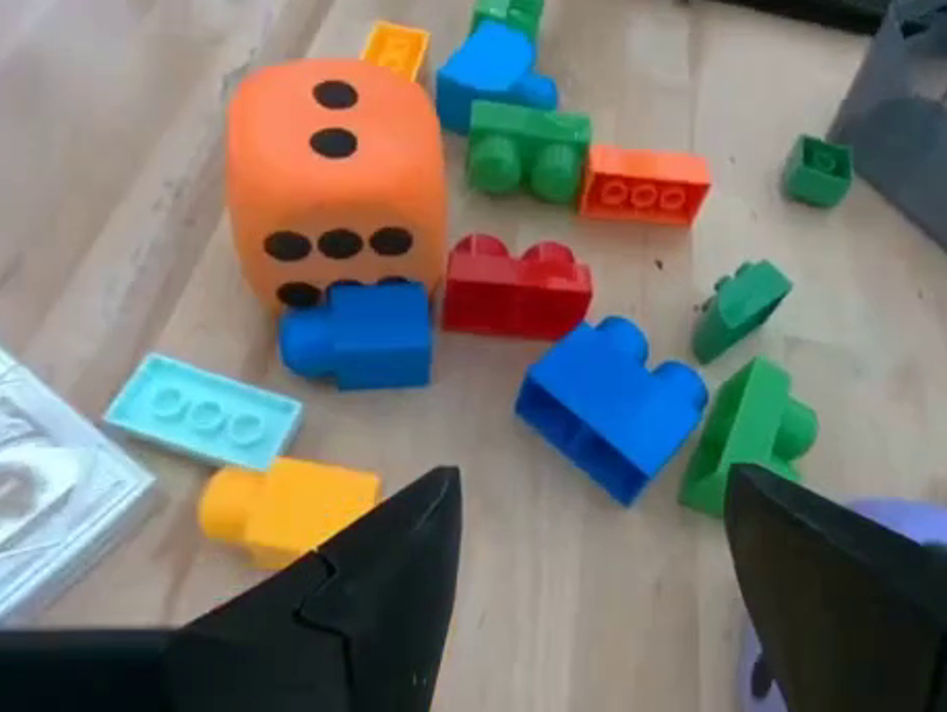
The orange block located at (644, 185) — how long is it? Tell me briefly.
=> Around 2.6 in, longest side.
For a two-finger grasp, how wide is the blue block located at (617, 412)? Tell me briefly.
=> About 2.5 in, judging by the image.
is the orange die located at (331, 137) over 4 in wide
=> no
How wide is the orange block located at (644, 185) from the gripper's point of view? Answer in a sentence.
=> I'd say 1.4 in.
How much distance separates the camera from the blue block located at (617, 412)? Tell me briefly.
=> Somewhere near 10.3 in.
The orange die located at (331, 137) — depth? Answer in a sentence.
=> It's about 9.6 in away.
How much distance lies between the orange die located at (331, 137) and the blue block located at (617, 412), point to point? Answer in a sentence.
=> It's about 5.8 in.
